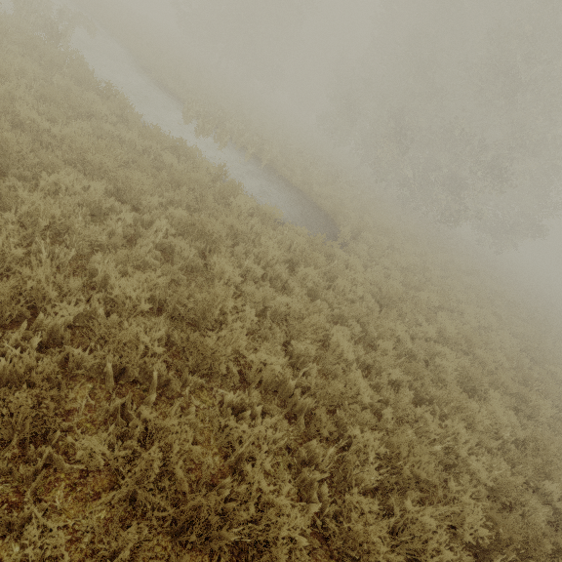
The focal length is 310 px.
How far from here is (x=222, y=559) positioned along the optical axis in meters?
2.71

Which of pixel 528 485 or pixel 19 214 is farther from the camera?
pixel 528 485

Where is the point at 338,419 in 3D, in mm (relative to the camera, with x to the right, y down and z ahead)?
(822, 1984, 4458)

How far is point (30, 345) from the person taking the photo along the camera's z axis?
305 cm

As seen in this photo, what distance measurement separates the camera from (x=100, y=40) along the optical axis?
1711 cm

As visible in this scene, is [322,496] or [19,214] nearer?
[322,496]

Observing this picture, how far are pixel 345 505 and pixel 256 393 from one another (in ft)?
5.41

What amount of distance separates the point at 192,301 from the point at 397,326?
175 inches

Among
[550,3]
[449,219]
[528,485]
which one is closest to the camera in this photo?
[528,485]

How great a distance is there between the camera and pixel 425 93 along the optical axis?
19568 millimetres

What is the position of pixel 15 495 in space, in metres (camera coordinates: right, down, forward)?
(-2.03, 1.64, 2.38)

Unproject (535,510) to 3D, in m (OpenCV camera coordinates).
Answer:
(4.06, 3.67, 4.93)

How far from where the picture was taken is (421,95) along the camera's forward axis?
19787 mm

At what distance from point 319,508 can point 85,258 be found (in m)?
4.49

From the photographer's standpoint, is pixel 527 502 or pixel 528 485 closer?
pixel 527 502

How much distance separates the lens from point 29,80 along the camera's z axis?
7221 mm

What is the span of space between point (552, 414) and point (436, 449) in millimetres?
5122

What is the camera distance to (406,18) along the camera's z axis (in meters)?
23.8

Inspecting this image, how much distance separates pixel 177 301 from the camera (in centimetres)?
444

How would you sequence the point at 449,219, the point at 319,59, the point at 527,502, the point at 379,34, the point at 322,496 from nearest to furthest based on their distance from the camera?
the point at 322,496 → the point at 527,502 → the point at 449,219 → the point at 379,34 → the point at 319,59

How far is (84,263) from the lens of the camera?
4.47m
